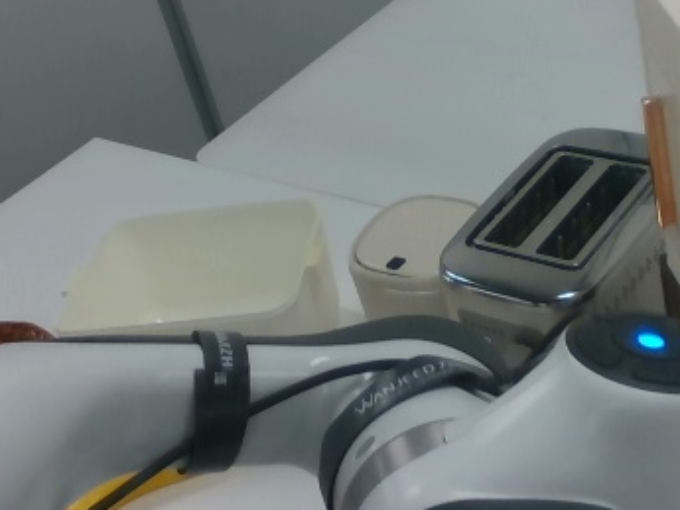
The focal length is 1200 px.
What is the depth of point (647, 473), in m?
0.462
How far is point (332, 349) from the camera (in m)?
0.564
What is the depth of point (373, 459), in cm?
49.7
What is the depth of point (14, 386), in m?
0.456
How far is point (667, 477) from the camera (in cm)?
46.2
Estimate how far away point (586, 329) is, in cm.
49.2
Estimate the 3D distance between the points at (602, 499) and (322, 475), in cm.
15.3
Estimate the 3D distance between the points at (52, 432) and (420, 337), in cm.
17.7
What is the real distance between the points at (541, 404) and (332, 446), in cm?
11.2
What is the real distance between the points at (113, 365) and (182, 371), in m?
0.033
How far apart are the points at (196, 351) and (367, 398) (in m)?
0.080
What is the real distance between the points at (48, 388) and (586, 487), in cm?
21.4
